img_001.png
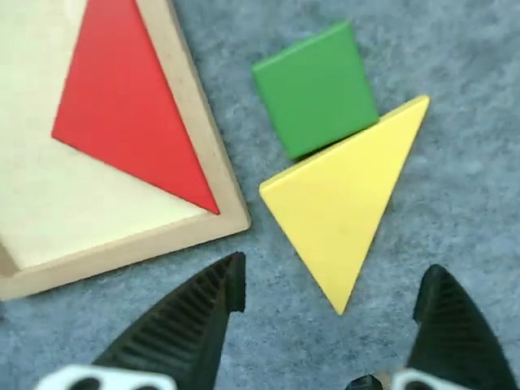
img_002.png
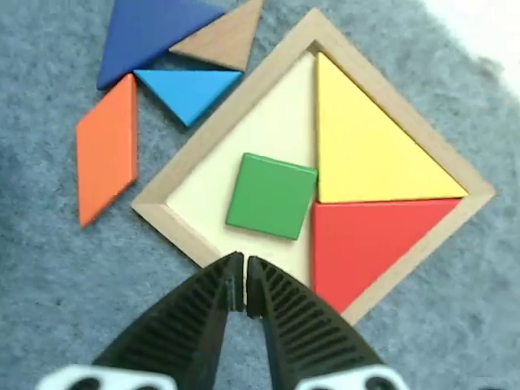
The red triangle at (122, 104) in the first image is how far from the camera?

13.0cm from the camera.

